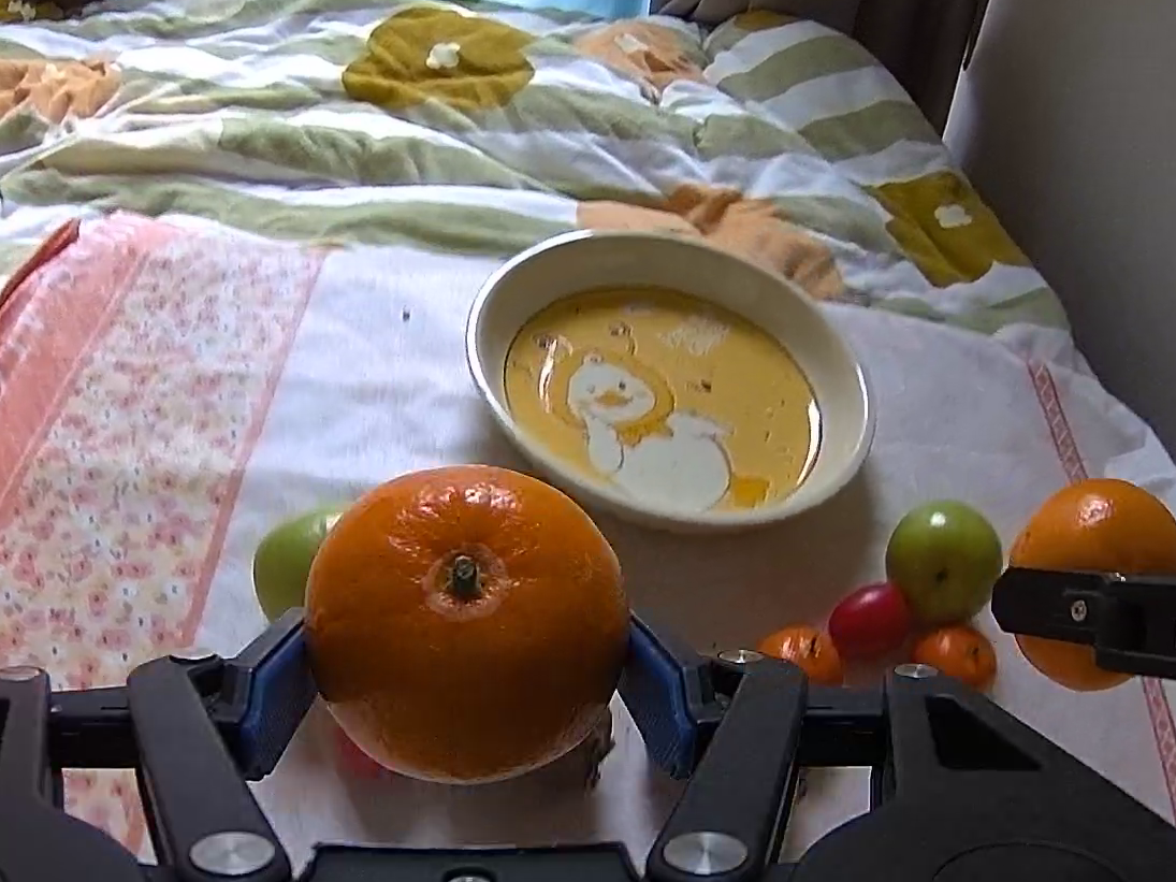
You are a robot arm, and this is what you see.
An arrow in the image starts at the green fruit at (943, 551) and ends at the orange fruit at (466, 619). Ignoring vertical movement, which way does it point, right or left?
left
Applying a synthetic depth-of-field filter focused right near the lens, which would lose more detail, the orange fruit at (466, 619) or the green fruit at (943, 551)?
the green fruit
Suppose a depth sensor read the green fruit at (943, 551) as exactly as far away as the orange fruit at (466, 619), and the reading for the orange fruit at (466, 619) was accurate. Was the reading for the green fruit at (943, 551) too low or too high?
too low
A vertical partition drawn in the image halfway between the orange fruit at (466, 619) and the green fruit at (943, 551) splits the picture in two. Which part holds the orange fruit at (466, 619): left or right?
left
